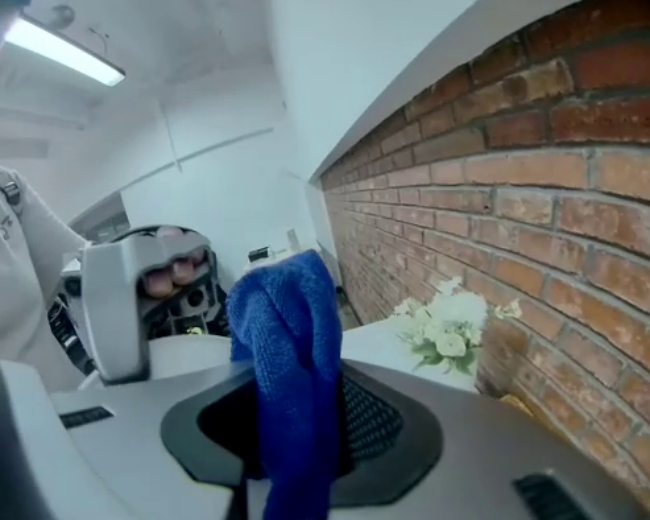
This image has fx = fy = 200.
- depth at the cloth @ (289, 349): 8.6 cm
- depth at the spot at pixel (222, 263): 226.1 cm
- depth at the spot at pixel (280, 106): 187.8 cm
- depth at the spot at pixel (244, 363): 8.7 cm
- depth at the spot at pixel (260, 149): 199.1 cm
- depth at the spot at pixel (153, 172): 181.5 cm
